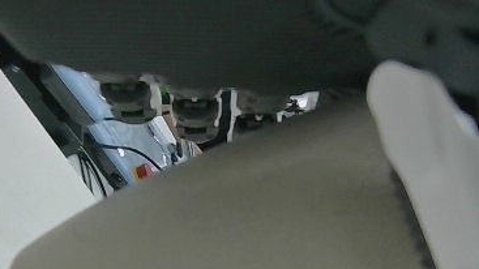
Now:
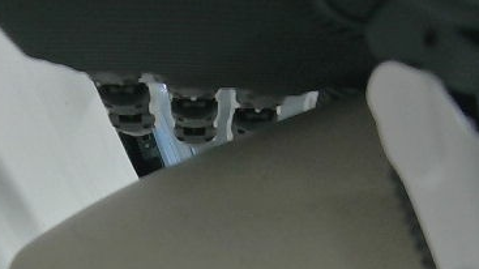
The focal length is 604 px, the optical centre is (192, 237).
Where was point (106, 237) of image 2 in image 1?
moved
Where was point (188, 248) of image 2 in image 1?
moved
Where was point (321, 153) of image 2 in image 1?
moved
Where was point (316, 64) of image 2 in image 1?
on the gripper
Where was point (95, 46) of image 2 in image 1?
on the gripper
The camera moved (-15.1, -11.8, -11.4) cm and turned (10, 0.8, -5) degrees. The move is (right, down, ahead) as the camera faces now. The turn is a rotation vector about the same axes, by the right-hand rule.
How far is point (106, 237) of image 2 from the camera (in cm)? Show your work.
In image 1: it moved, so can't triangulate
Depth by eye ≈ 13.0 cm
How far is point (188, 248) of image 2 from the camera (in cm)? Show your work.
In image 1: it moved, so can't triangulate
Depth by eye ≈ 11.8 cm
